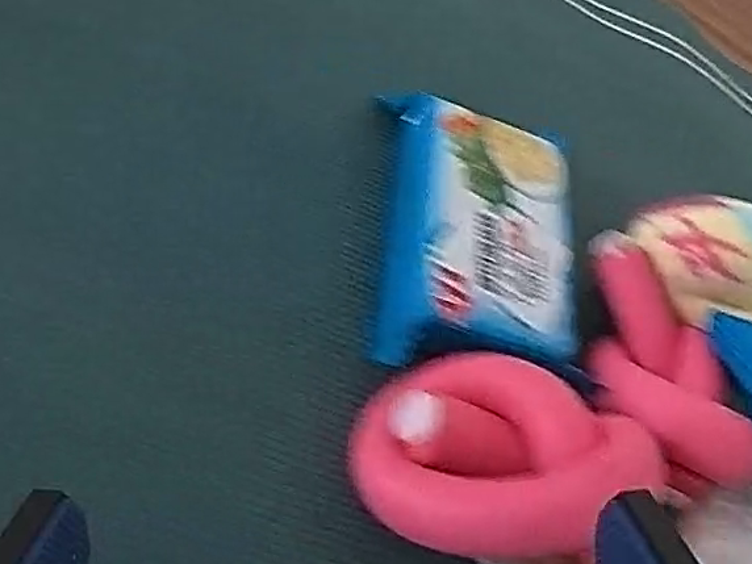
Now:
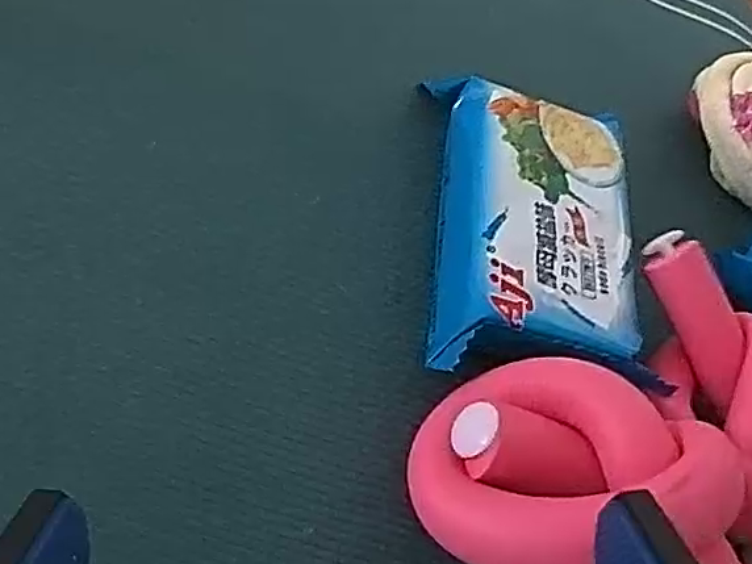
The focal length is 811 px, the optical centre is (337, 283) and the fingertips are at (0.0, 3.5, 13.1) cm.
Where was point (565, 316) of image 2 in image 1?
[503, 318]
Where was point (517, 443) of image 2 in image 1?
[453, 430]
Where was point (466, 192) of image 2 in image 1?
[414, 201]
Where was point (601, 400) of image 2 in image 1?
[533, 394]
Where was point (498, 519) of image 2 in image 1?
[437, 499]
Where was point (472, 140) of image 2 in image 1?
[421, 153]
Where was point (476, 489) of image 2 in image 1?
[415, 471]
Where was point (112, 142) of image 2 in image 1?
[85, 142]
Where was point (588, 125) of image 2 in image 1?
[533, 142]
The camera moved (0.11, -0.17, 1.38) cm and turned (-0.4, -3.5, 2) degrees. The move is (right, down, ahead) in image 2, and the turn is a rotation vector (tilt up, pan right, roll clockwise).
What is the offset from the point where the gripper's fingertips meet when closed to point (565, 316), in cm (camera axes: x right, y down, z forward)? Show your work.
Same point in image 1: (503, 318)
Lens distortion: small
Corrected for the turn = (503, 318) rotated by (0.4, 3.5, -2) degrees = (556, 306)
Shift in y = 306 - 316 = -10 px
Pixels from centre = 306 - 283 = 23 px
Depth = (focal length × move down - pixels from centre × move ahead) / shift = (811 × (-0.17) - 23 × 1.38) / (-10) = (-137.87 - 31.74) / (-10) = -169.61 / (-10) = 17.0 cm
Right of the camera = (x - centre x) × depth / focal length = (565 - 337) × 17.0 / 811 = 4.8 cm
Down from the camera = (y - centre y) × depth / focal length = (316 - 283) × 17.0 / 811 = 0.7 cm
Offset = (right, down, depth) - fingertips = (4.8, 0.7, 17.0) - (0.0, 3.5, 13.1) = (4.8, -2.8, 3.9) cm
Is that point where the fingertips would close? no
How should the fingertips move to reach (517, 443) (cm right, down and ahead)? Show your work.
Same point in image 1: (453, 430)
Lens distortion: small
Corrected for the turn = (453, 430) rotated by (0.4, 3.5, -2) degrees = (509, 421)
Shift in y = 421 - 443 = -22 px
Pixels from centre = 421 - 283 = 138 px
Depth = (focal length × move down - pixels from centre × move ahead) / shift = (811 × (-0.17) - 138 × 1.38) / (-22) = (-137.87 - 190.44) / (-22) = -328.31 / (-22) = 14.9 cm
Right of the camera = (x - centre x) × depth / focal length = (517 - 337) × 14.9 / 811 = 3.3 cm
Down from the camera = (y - centre y) × depth / focal length = (443 - 283) × 14.9 / 811 = 2.9 cm
Offset = (right, down, depth) - fingertips = (3.3, 2.9, 14.9) - (0.0, 3.5, 13.1) = (3.3, -0.6, 1.8) cm
Is that point where the fingertips would close? no
